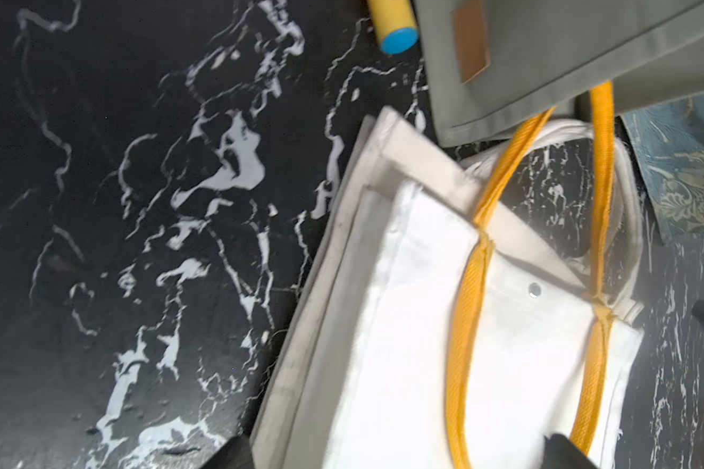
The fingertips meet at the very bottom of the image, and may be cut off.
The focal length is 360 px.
Prompt: Measured only along the gripper's pointing direction, how far away from the fingertips is the white bag at pixel (398,383)? Tell me briefly.
Response: The white bag at pixel (398,383) is 9.7 centimeters ahead.

Prompt: Hey, is the hand aimed at the white bag at pixel (398,383) to within about 3.3 centimeters? Reply YES or NO.
Response: NO.

